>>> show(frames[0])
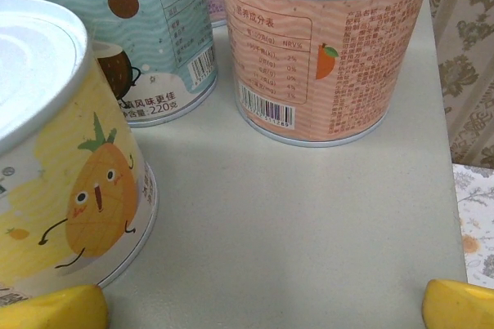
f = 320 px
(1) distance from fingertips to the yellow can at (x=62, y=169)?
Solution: 6.4 centimetres
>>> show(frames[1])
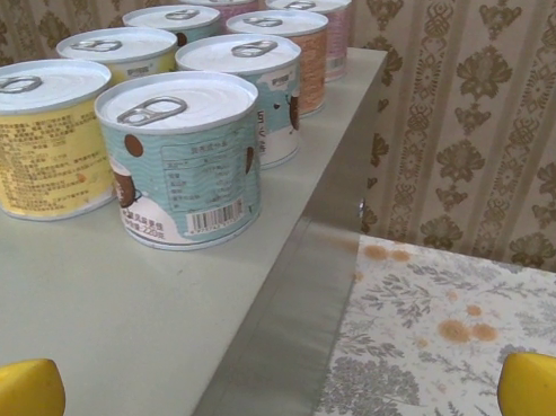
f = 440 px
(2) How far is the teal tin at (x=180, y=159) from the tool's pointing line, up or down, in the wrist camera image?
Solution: up 1.3 centimetres
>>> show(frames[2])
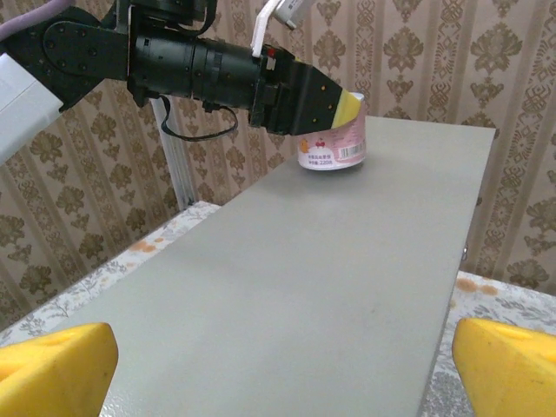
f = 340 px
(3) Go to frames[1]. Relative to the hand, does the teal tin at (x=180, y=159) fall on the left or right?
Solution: left
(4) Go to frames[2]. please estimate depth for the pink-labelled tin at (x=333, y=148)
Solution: 33.6 centimetres
